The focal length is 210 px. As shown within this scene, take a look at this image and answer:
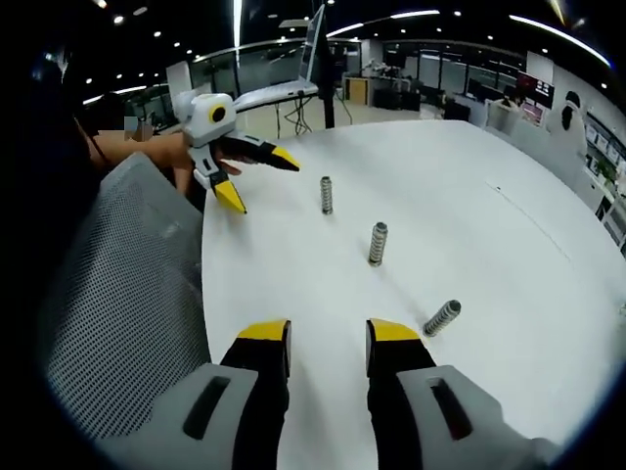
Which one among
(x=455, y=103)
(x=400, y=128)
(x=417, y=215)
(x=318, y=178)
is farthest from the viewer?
(x=455, y=103)

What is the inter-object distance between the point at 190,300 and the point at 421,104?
544.4 centimetres

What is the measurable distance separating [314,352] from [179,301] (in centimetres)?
18.2

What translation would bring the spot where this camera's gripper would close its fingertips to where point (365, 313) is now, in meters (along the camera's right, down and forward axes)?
(0.040, 0.019, 0.067)

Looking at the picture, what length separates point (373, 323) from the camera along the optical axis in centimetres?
9.7

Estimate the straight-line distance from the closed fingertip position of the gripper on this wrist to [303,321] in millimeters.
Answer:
75

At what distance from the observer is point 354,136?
56.4cm

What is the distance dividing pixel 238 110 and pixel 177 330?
49.7cm

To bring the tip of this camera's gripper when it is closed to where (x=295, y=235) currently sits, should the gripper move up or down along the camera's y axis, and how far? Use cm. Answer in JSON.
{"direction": "up", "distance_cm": 5.8}

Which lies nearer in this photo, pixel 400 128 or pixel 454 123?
pixel 400 128

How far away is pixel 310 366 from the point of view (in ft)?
0.52

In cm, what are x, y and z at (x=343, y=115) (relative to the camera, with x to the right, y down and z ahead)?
(42.6, -217.3, 339.3)

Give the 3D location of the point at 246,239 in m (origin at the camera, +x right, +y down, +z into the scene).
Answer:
(-0.106, 0.010, 0.286)

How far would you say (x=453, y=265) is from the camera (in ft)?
0.72

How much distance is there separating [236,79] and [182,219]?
16.519 feet

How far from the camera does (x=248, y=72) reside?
11.347 feet

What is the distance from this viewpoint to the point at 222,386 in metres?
0.05

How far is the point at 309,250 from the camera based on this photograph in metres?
0.26

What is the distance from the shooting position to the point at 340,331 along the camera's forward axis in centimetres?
18.1

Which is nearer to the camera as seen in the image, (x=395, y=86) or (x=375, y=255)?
(x=375, y=255)

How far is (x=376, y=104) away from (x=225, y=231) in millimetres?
5089

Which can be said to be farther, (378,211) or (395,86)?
(395,86)

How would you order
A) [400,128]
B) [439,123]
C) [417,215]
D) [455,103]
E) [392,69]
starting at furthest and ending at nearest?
[392,69] > [455,103] > [439,123] > [400,128] > [417,215]

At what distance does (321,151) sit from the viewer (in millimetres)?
493

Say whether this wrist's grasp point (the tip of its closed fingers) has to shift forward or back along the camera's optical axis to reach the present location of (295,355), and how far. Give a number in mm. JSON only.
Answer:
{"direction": "forward", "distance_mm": 42}

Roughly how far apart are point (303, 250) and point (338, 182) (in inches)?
6.67

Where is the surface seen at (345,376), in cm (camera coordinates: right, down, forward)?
(2.2, 12.6, 14.9)
